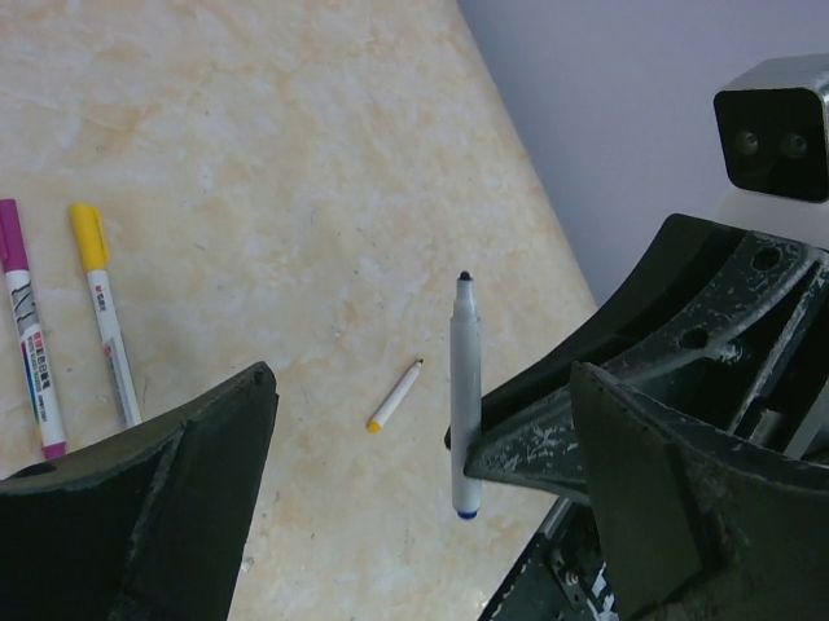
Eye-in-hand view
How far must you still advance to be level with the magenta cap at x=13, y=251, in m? 0.108 m
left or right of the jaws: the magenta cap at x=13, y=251 left
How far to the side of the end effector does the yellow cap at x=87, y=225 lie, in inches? left 7.7 in
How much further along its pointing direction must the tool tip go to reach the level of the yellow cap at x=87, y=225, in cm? 14.0 cm
